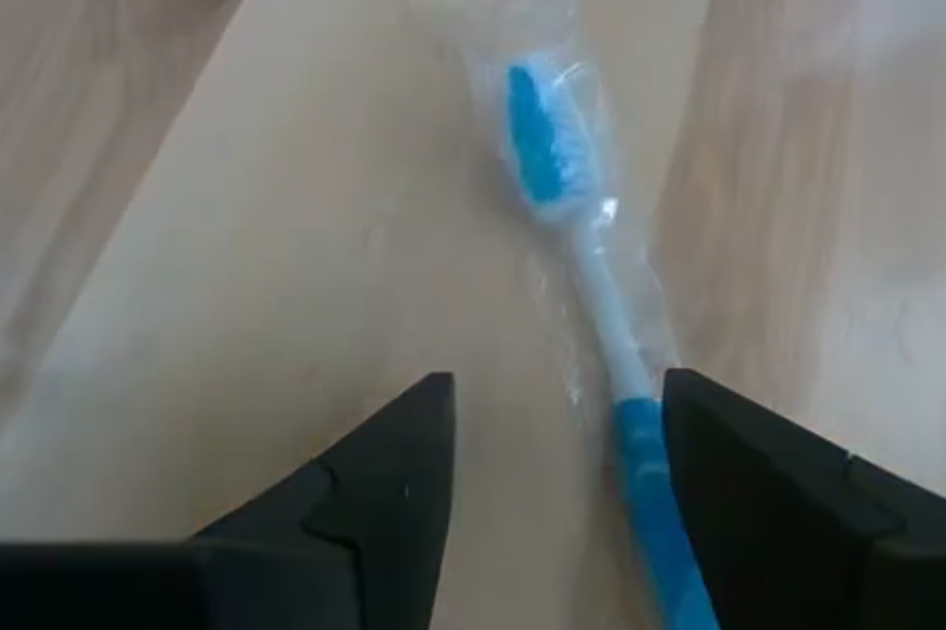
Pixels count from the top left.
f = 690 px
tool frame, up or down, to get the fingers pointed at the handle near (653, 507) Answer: Down.
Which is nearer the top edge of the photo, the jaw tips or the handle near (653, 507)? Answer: The jaw tips.
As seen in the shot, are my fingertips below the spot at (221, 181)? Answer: Yes.
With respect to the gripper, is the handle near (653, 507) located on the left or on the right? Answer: Right.
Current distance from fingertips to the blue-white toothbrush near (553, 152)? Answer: 43 millimetres.
